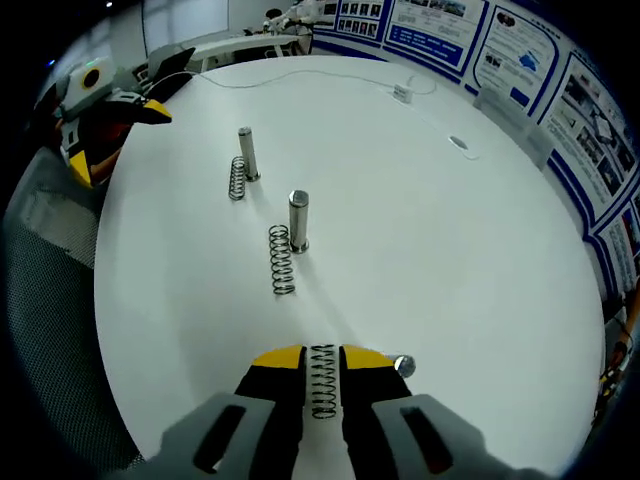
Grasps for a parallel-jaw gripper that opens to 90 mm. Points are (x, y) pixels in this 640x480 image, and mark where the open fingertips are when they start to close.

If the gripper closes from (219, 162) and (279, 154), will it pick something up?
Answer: Yes

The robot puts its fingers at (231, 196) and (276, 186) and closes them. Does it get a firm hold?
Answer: No

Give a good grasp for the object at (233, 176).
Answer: [[229, 161], [267, 153]]

